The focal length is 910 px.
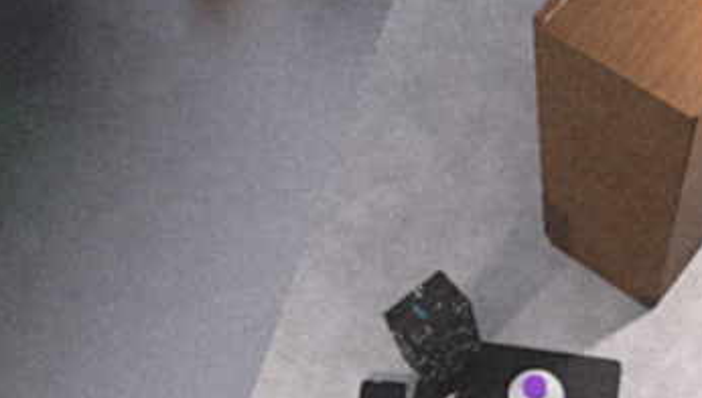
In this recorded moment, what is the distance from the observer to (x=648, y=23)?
0.885 m

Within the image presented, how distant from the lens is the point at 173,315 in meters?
2.320

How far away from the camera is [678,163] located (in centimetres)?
89.8

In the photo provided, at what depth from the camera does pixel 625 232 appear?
1.106 m

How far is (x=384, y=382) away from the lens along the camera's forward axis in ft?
4.142

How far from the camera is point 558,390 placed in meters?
1.106

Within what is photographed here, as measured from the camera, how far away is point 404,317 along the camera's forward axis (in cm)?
112.5
